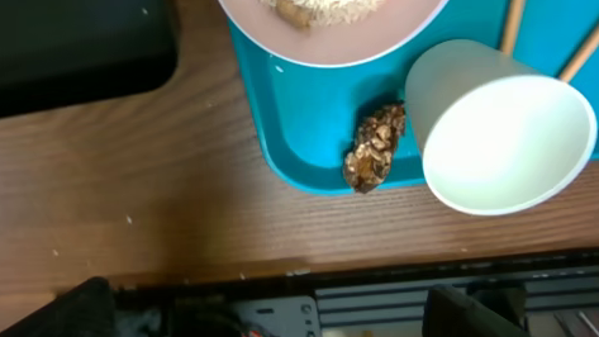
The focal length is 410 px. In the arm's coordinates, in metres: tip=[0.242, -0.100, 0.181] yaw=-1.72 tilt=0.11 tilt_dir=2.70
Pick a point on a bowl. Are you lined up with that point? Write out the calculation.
Bowl: at (347, 44)
Where the gripper would land: (279, 48)
Error right in the picture ≈ 0.036 m
Error up in the picture ≈ 0.014 m
Picture right, in the arm's axes = (cos(yaw), sin(yaw)) = (cos(-1.72), sin(-1.72)) = (-0.149, -0.989)
Picture up, in the arm's axes = (-sin(yaw), cos(yaw)) = (0.989, -0.149)
Move = error right * picture right + error up * picture up = 0.036 * (-0.149, -0.989) + 0.014 * (0.989, -0.149) = (0.008, -0.038) m
Goal = tip + move = (0.242, -0.100) + (0.008, -0.038) = (0.250, -0.138) m
Distance to move = sqrt(0.008^2 + (-0.038)^2) = 0.039 m
Lined up (within 0.02 m)? 0.039 >= 0.02, so no
